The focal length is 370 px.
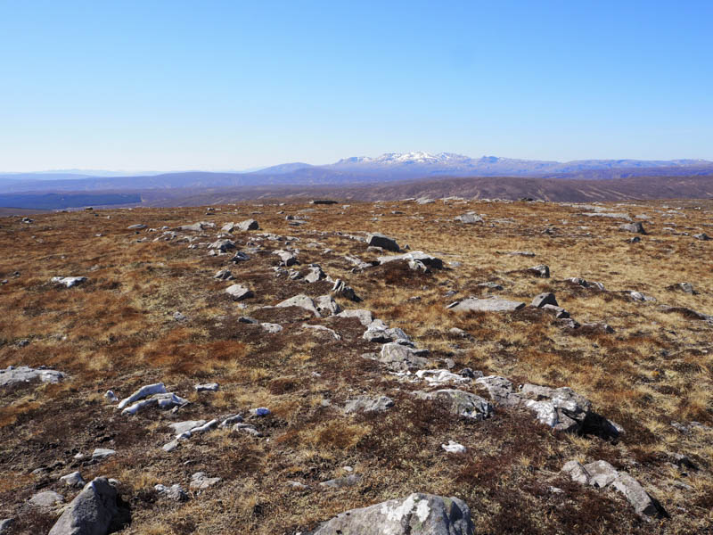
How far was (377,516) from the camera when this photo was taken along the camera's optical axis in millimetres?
6738

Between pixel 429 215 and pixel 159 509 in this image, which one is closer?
pixel 159 509

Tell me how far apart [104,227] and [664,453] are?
71.8m

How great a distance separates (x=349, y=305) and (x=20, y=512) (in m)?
17.8

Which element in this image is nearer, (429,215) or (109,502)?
(109,502)

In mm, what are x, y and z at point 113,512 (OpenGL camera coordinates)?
(-5130, -5167, -7832)

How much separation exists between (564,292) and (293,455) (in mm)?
24078

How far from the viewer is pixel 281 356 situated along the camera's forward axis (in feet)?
56.3

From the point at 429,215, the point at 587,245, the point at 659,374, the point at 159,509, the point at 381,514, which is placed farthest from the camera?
the point at 429,215

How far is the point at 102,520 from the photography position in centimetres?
740

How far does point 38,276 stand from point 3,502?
32.6 m

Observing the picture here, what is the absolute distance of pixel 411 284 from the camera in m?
28.7

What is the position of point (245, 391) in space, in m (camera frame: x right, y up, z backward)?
(-4.23, -4.74, -14.13)

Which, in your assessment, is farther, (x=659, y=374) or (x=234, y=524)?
(x=659, y=374)

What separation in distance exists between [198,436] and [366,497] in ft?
18.7

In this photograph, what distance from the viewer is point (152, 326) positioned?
72.3ft

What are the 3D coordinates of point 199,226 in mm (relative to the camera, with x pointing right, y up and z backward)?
(-22166, 5714, -52250)

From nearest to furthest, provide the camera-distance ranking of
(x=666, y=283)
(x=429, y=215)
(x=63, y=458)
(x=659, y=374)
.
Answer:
(x=63, y=458) < (x=659, y=374) < (x=666, y=283) < (x=429, y=215)

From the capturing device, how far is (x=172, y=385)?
1478 centimetres

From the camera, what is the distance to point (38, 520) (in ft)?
25.6

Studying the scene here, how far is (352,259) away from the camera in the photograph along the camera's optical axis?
114ft

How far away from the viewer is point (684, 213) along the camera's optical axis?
76.2 meters

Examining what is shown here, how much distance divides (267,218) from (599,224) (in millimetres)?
56201
